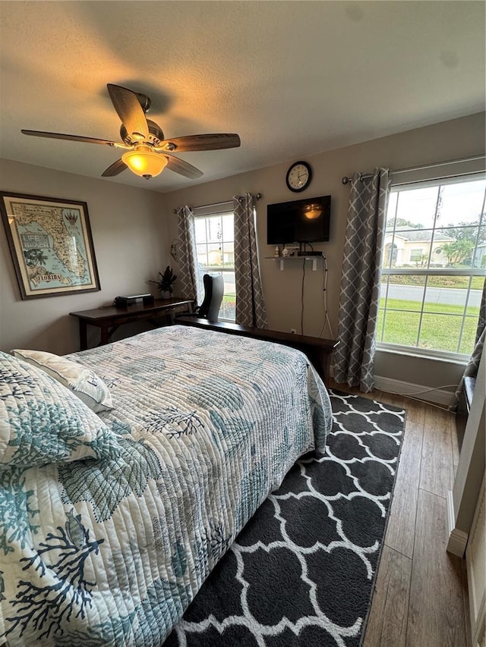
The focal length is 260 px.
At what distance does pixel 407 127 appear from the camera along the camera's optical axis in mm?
2217

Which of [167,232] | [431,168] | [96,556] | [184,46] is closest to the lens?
[96,556]

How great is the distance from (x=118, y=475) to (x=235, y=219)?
303 cm

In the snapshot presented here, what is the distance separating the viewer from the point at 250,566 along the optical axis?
1.17m

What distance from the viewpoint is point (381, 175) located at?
7.61ft

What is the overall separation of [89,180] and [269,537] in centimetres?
406

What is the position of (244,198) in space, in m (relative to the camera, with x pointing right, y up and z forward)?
(0.02, 1.53, 3.16)

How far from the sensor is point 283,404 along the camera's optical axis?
1.48m

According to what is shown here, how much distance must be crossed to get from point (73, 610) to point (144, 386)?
2.63ft

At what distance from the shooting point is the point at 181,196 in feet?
12.9

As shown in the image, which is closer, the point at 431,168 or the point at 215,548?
the point at 215,548

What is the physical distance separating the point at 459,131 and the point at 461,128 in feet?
0.07

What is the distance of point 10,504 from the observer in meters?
0.63

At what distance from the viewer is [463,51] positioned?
1396 mm

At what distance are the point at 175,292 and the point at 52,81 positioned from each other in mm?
2951

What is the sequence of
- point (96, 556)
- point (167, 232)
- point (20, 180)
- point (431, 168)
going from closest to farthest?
point (96, 556)
point (431, 168)
point (20, 180)
point (167, 232)

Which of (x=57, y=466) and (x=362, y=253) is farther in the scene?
(x=362, y=253)

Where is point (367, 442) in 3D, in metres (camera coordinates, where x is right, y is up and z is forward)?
(0.93, -0.90, 1.94)

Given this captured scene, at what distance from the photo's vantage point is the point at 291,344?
2.38 m

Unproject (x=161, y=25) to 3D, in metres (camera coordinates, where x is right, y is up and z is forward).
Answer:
(-0.39, 1.41, 1.22)

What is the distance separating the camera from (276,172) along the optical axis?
9.80 ft

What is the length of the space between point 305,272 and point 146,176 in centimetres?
189

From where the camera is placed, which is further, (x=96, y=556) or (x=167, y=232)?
(x=167, y=232)
